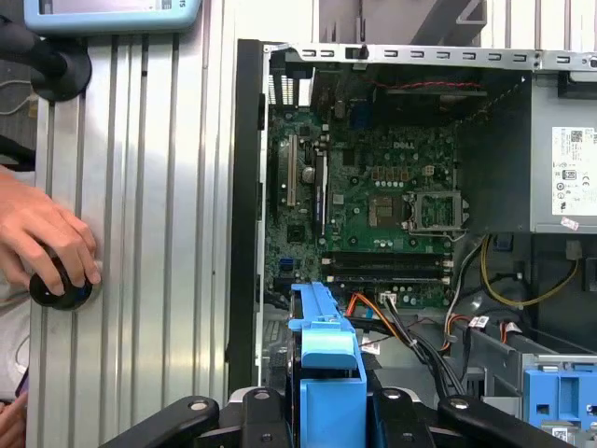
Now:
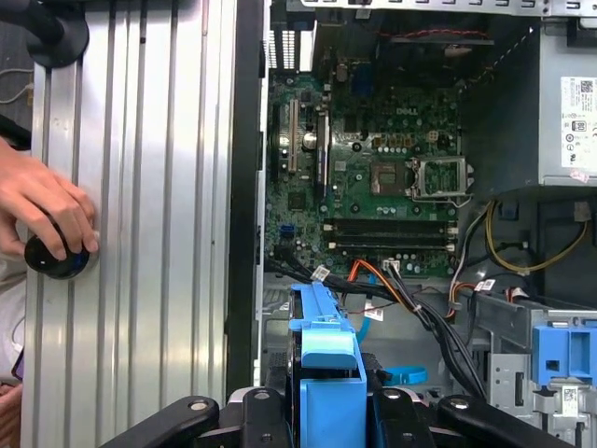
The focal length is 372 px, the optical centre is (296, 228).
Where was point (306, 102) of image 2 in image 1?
[305, 136]
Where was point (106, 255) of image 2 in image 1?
[109, 284]
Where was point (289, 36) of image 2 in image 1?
[288, 78]
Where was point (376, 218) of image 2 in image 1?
[373, 251]
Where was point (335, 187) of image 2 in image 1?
[333, 220]
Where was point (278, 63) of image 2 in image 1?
[277, 100]
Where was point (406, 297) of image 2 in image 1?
[402, 331]
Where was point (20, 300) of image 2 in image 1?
[24, 319]
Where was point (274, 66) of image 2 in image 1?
[273, 102]
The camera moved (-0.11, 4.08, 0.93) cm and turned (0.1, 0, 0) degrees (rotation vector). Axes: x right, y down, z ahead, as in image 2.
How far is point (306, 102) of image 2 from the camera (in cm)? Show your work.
In image 1: (305, 136)
Lens distortion: small
With the camera's turn undone = (305, 136) rotated by (-0.1, 0, 0) degrees = (305, 137)
Disparity in y = 137 - 102 = 35 px
Pixels from centre = 137 - 228 = -91 px
Depth = (focal length * move down - pixels from centre * move ahead) / disparity = (372 * 4.08 - (-91) * 0.93) / 35 = (1517.76 - (-84.63)) / 35 = 1602.39 / 35 = 45.8 cm
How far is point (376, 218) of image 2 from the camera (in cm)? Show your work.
In image 1: (373, 251)
Lens distortion: small
With the camera's turn undone = (373, 251) rotated by (-0.1, 0, 0) degrees = (373, 252)
Disparity in y = 252 - 218 = 34 px
Pixels from centre = 252 - 228 = 24 px
Depth = (focal length * move down - pixels from centre * move ahead) / disparity = (372 * 4.08 - 24 * 0.93) / 34 = (1517.76 - 22.32) / 34 = 1495.44 / 34 = 44.0 cm
